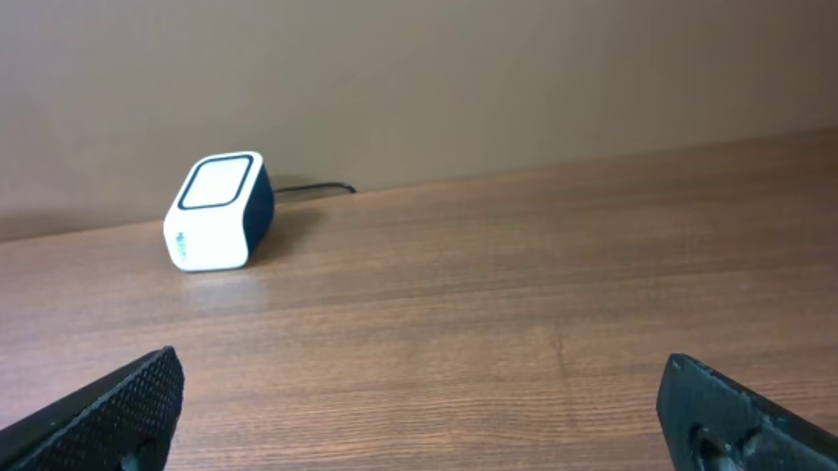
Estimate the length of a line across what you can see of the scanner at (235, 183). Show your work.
Real span ≈ 10.9 cm
Edges: (216, 155), (267, 231)
Span in the image = √((267 − 216)² + (231 − 155)²) = 92 px
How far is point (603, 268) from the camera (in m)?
0.422
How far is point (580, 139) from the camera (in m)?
0.614
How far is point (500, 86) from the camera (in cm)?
58.6
